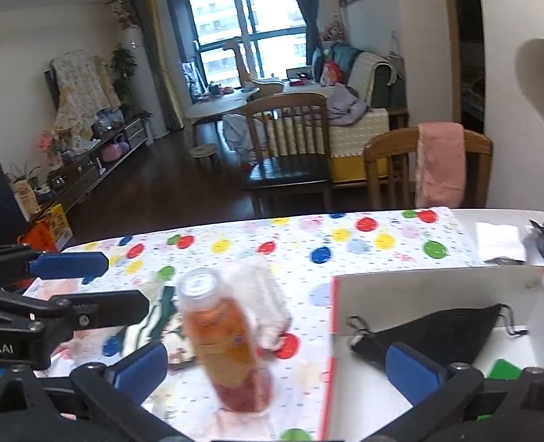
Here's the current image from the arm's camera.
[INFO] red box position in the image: (425, 292)
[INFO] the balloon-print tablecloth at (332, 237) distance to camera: 62 centimeters
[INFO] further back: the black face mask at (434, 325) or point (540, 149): point (540, 149)
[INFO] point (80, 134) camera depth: 312 centimeters
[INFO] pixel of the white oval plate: not in the image
